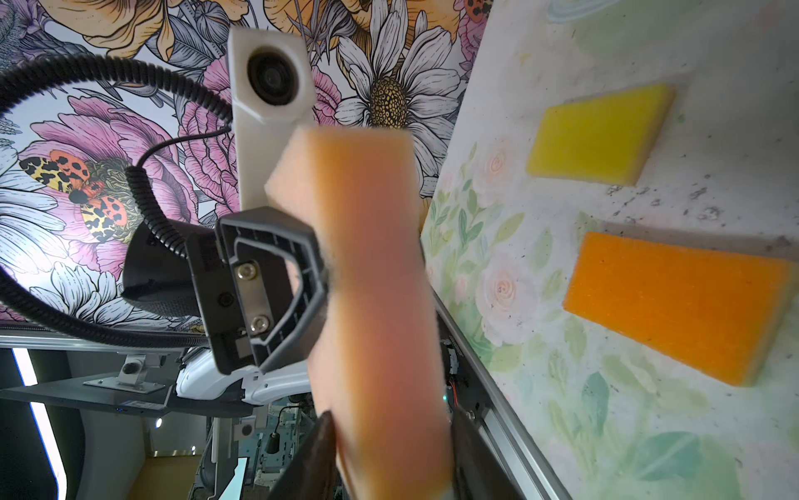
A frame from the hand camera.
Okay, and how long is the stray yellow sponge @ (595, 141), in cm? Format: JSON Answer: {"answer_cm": 10.9}
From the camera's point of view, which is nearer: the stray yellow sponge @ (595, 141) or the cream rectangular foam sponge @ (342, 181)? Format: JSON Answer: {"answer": "cream rectangular foam sponge"}
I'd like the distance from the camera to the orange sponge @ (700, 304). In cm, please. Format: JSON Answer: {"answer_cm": 17.4}
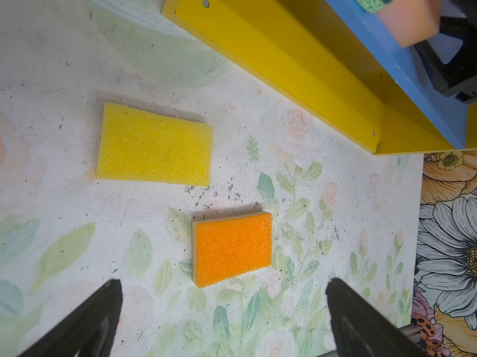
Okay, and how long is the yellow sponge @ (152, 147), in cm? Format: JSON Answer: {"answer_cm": 11.3}
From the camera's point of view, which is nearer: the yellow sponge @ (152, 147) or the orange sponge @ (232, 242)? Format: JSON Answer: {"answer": "yellow sponge"}
